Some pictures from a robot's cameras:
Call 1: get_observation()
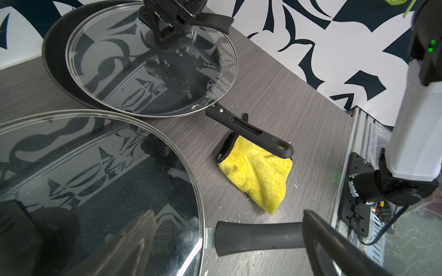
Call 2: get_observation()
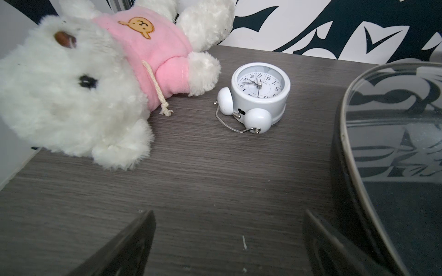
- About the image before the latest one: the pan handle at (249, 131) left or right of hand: Right
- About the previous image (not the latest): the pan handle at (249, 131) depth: 248 mm
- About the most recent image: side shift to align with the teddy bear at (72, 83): Left by 127 mm
